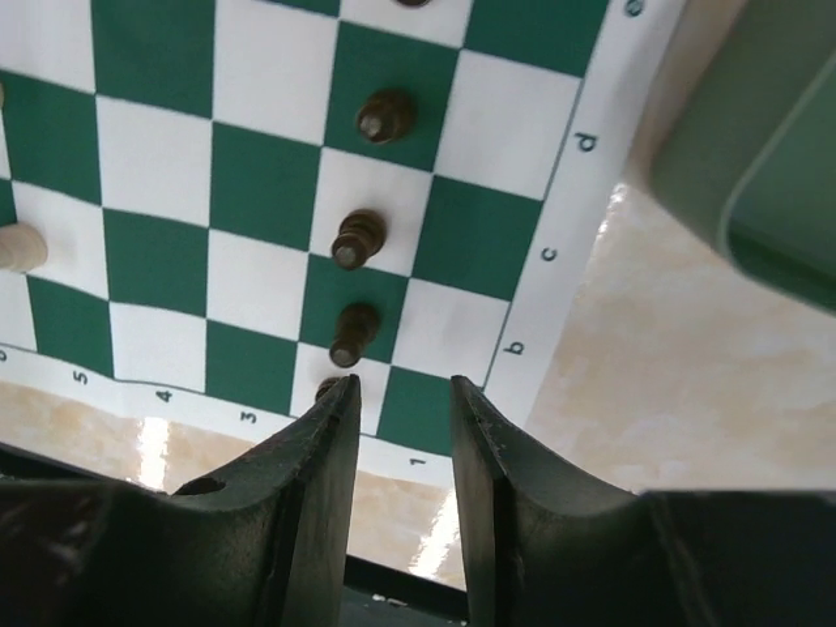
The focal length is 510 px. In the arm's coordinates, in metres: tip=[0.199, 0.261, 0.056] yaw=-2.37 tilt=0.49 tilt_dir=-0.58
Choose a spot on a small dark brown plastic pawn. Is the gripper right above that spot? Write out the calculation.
Small dark brown plastic pawn: pixel (358, 323)
Going straight down, the gripper lands at: (420, 326)
Error right in the picture ≈ -0.021 m
Error up in the picture ≈ 0.004 m
Picture right, in the arm's axes = (cos(yaw), sin(yaw)) = (cos(-2.37), sin(-2.37)) = (-0.717, -0.697)
Picture up, in the arm's axes = (-sin(yaw), cos(yaw)) = (0.697, -0.717)
Move = error right · picture right + error up · picture up = -0.021 · (-0.717, -0.697) + 0.004 · (0.697, -0.717) = (0.018, 0.012) m
New position = tip + move = (0.199, 0.261) + (0.018, 0.012) = (0.217, 0.273) m
Distance to move = √(0.018² + 0.012²) = 0.022 m
Lined up (within 0.02 m)? 0.022 ≥ 0.02, so no
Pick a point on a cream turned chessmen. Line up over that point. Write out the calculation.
Cream turned chessmen: pixel (21, 242)
Going straight down, the gripper lands at: (420, 326)
Error right in the picture ≈ -0.146 m
Error up in the picture ≈ 0.029 m
Picture right, in the arm's axes = (cos(yaw), sin(yaw)) = (cos(-2.37), sin(-2.37)) = (-0.717, -0.697)
Picture up, in the arm's axes = (-sin(yaw), cos(yaw)) = (0.697, -0.717)
Move = error right · picture right + error up · picture up = -0.146 · (-0.717, -0.697) + 0.029 · (0.697, -0.717) = (0.125, 0.081) m
New position = tip + move = (0.199, 0.261) + (0.125, 0.081) = (0.324, 0.342) m
Distance to move = √(0.125² + 0.081²) = 0.149 m
Already lined up (within 0.02 m)? 0.149 ≥ 0.02, so no
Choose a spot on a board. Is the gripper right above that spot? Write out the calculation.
Board: pixel (187, 162)
Going straight down, the gripper lands at: (420, 326)
Error right in the picture ≈ -0.079 m
Error up in the picture ≈ 0.058 m
Picture right, in the arm's axes = (cos(yaw), sin(yaw)) = (cos(-2.37), sin(-2.37)) = (-0.717, -0.697)
Picture up, in the arm's axes = (-sin(yaw), cos(yaw)) = (0.697, -0.717)
Move = error right · picture right + error up · picture up = -0.079 · (-0.717, -0.697) + 0.058 · (0.697, -0.717) = (0.097, 0.013) m
New position = tip + move = (0.199, 0.261) + (0.097, 0.013) = (0.296, 0.274) m
Distance to move = √(0.097² + 0.013²) = 0.098 m
Lined up (within 0.02 m)? 0.098 ≥ 0.02, so no
